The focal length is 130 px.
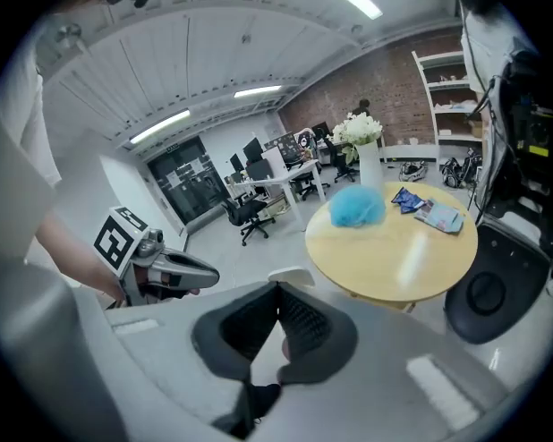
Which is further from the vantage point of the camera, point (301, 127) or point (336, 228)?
point (301, 127)

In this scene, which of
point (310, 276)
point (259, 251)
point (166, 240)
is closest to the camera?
point (310, 276)

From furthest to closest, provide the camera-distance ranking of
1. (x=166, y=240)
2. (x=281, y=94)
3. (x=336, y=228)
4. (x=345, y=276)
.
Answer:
(x=281, y=94) → (x=166, y=240) → (x=336, y=228) → (x=345, y=276)

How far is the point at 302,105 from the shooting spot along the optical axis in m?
3.542

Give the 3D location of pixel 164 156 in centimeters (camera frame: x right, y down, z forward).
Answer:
(-356.0, -203.3, 328.4)

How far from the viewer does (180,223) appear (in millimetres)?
3757

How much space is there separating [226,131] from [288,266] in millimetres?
4688

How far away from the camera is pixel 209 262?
79.93 inches

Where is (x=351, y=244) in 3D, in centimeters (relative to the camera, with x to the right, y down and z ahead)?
(22.6, 7.3, 37.7)

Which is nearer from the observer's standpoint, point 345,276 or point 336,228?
point 345,276

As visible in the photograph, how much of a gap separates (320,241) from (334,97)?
4.269 m

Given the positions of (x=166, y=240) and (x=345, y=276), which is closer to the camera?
(x=345, y=276)

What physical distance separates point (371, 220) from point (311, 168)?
56.03 inches

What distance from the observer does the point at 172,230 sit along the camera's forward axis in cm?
279.1

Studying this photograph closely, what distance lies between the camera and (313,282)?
56.5 cm

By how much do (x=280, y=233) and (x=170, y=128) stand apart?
3.846 metres

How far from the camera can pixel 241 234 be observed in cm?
239.9

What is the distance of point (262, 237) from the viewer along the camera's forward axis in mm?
2047

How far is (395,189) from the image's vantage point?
1.588 ft

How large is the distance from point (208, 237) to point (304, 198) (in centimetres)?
233.6

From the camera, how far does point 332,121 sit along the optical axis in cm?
317.3

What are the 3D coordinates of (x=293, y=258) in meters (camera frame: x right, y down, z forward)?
(0.189, 0.403, 1.434)

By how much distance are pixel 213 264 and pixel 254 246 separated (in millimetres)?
727
